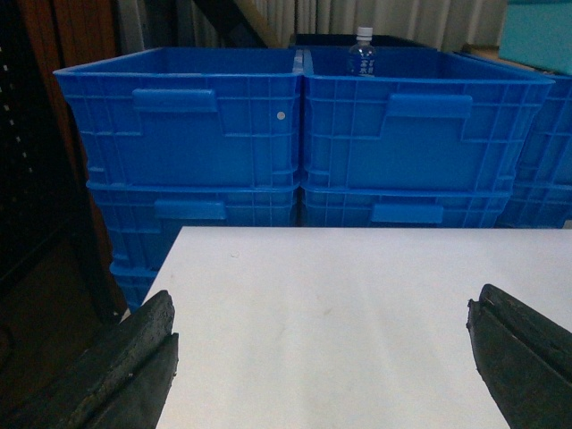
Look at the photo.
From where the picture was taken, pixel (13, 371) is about 81.1 cm away.
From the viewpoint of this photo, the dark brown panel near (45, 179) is 83.3 cm away.
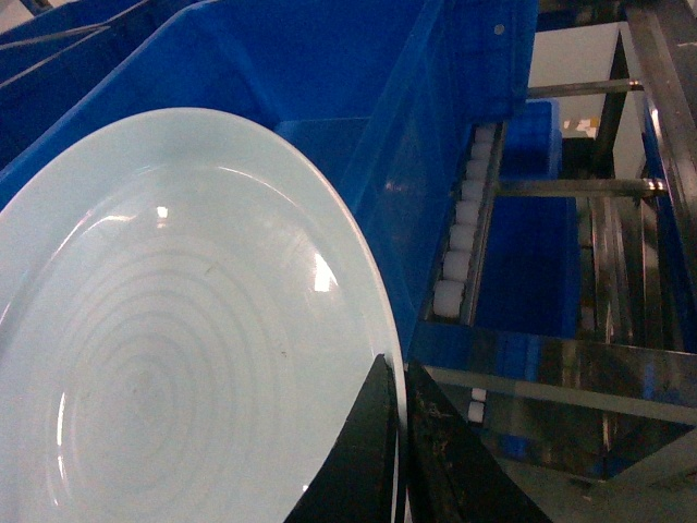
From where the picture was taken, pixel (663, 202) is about 42.6 cm away.
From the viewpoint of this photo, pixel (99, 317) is 14.8 cm away.
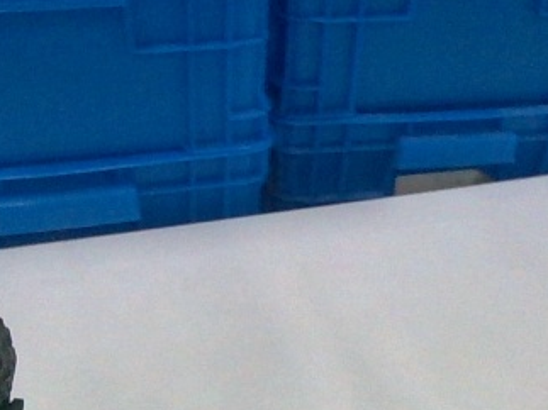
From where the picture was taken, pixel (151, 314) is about 42.4 cm away.
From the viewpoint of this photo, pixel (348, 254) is 48.2 cm away.
